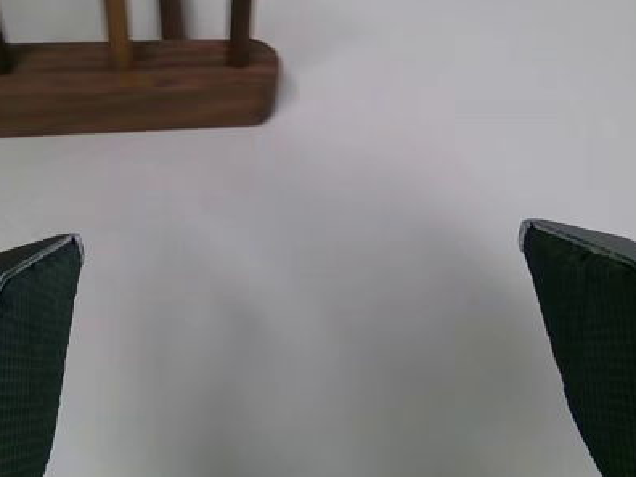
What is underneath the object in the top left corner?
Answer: A plain white surface
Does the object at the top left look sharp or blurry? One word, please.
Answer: Blurry
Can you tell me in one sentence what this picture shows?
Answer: Two dark, ridged gripper fingers are open over a mostly empty white surface, with part of a brown wooden rack with upright pegs at the top left.
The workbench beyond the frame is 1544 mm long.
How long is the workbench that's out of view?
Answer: 1544 mm
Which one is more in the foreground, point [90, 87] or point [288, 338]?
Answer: point [288, 338]
